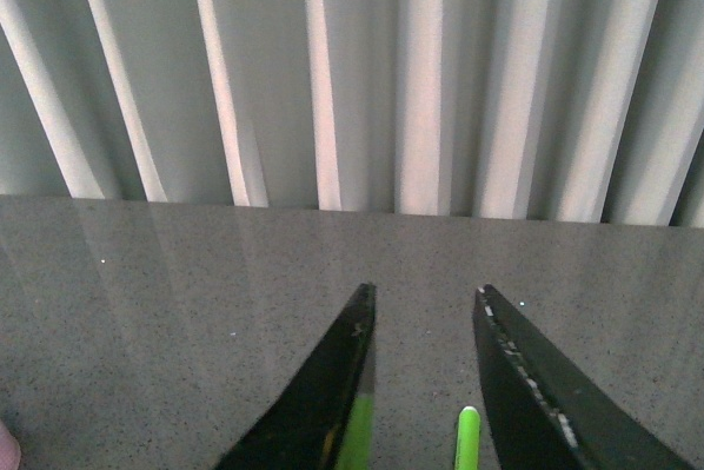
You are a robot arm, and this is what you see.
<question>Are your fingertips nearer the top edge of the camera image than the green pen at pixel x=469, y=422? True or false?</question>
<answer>true</answer>
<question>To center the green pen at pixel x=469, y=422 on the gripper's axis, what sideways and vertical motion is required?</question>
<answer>right 62 millimeters / down 264 millimeters</answer>
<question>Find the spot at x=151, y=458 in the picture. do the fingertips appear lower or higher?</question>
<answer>higher</answer>
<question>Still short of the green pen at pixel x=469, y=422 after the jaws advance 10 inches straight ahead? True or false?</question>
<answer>false</answer>
